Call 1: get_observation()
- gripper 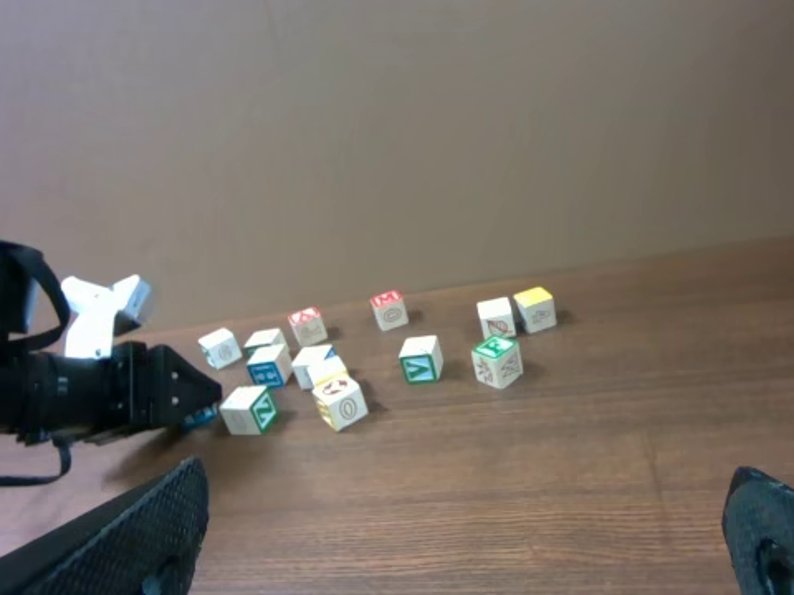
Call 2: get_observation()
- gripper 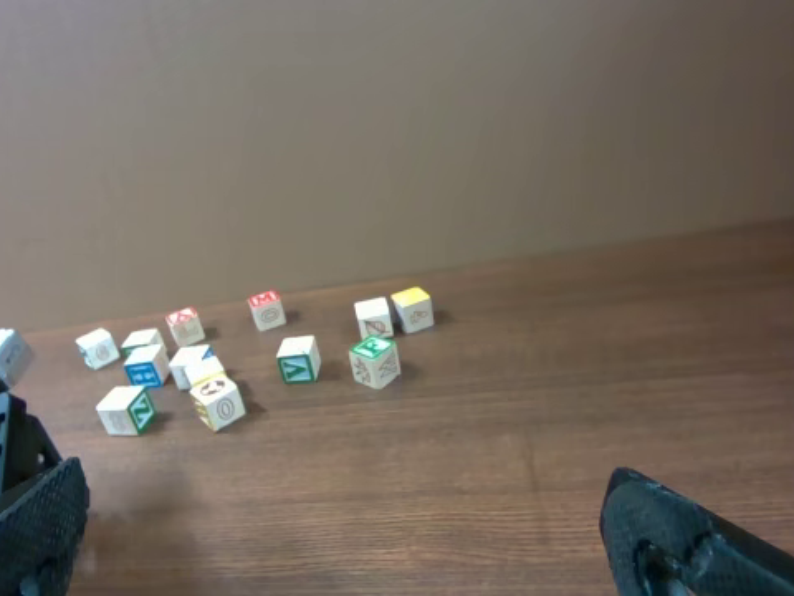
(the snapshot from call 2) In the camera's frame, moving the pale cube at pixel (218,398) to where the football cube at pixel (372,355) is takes 12.1 cm right, 3.2 cm up and 1.2 cm forward.
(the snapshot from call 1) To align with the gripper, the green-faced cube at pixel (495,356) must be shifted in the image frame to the left.
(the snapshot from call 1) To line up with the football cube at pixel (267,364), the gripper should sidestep left.
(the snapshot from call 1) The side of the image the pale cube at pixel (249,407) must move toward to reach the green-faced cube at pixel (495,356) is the right.
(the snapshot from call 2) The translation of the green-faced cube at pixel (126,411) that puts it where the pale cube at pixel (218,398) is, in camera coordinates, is 7.9 cm right, 1.4 cm up and 1.4 cm back.
